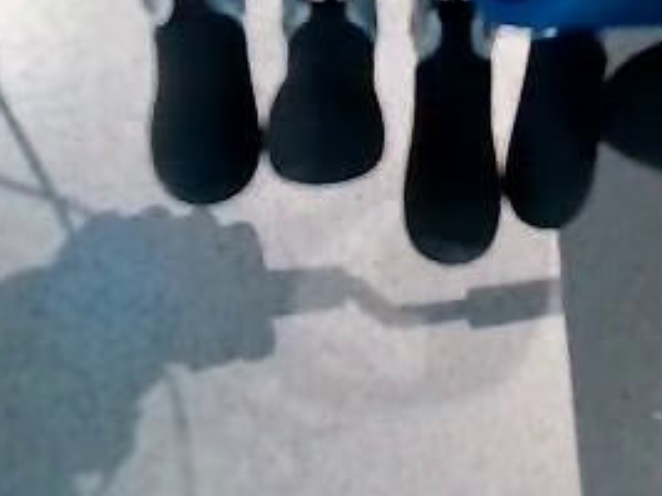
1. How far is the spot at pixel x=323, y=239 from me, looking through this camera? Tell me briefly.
The spot at pixel x=323, y=239 sits about 0.42m away.
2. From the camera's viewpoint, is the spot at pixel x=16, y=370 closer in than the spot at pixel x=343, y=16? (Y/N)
N
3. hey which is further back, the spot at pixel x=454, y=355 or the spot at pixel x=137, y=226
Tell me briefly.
The spot at pixel x=454, y=355 is more distant.
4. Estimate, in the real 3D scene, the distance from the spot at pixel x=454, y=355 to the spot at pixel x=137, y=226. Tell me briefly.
About 0.19m apart.
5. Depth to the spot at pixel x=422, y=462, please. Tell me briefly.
0.45m from the camera.
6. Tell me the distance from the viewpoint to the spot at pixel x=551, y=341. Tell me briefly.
I'd say 0.48m.
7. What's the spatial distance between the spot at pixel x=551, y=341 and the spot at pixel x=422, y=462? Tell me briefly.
roughly 0.12m
